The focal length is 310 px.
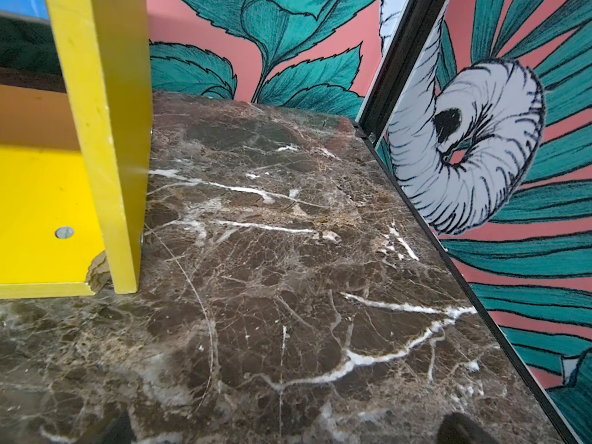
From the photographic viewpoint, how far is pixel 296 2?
388 millimetres

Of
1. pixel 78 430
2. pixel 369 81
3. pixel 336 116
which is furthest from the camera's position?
pixel 369 81

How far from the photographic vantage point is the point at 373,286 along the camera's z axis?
243 mm

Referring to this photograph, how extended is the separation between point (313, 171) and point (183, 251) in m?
0.168

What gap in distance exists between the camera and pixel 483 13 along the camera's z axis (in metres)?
0.360

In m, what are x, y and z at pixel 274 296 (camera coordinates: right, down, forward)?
(-0.015, 0.048, 0.211)

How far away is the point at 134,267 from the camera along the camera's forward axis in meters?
0.172

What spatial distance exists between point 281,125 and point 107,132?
0.279 meters

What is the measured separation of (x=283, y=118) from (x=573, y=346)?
1.160 ft

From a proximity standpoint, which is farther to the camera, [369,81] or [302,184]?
[369,81]

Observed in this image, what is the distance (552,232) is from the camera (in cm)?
28.2

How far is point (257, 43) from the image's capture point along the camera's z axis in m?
0.403

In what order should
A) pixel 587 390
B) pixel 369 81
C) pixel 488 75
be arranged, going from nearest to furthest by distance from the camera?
pixel 587 390 → pixel 488 75 → pixel 369 81

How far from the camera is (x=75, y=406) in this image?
0.135 m

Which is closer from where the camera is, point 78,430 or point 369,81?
point 78,430

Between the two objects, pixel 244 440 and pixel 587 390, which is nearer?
pixel 244 440

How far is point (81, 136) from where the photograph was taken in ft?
0.381

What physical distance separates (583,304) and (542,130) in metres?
0.144

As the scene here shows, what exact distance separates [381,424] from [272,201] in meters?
0.180

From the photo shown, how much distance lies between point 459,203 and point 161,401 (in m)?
0.358

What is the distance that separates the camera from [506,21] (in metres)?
0.337

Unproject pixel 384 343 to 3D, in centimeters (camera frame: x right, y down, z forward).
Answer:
(6.0, 7.8, 20.9)

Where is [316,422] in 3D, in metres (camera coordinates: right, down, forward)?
(0.011, 0.101, 0.161)
